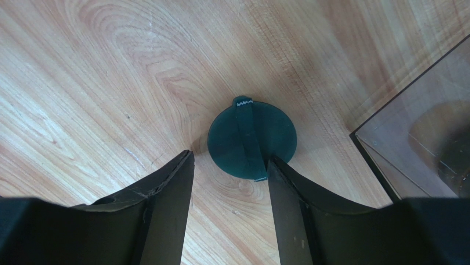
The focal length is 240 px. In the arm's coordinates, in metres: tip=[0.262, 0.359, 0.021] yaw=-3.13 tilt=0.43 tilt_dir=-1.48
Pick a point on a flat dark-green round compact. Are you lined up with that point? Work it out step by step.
Flat dark-green round compact: at (252, 138)
Spot straight below the gripper: (230, 159)
Gap right in the image: about 0.012 m
Gap up in the image: about 0.019 m
Image right, in the arm's axes = (cos(yaw), sin(yaw)) = (cos(-3.13), sin(-3.13)) = (-1.000, -0.012)
Image up, in the arm's axes = (-sin(yaw), cos(yaw)) = (0.012, -1.000)
Move = gap right * image right + gap up * image up = 0.012 * (-1.000, -0.012) + 0.019 * (0.012, -1.000) = (-0.012, -0.019) m
Goal = tip + move = (0.262, 0.359) + (-0.012, -0.019) = (0.250, 0.340) m
Length of the move = sqrt((-0.012)^2 + (-0.019)^2) = 0.022 m
Lined up (within 0.02 m)? 0.022 >= 0.02, so no
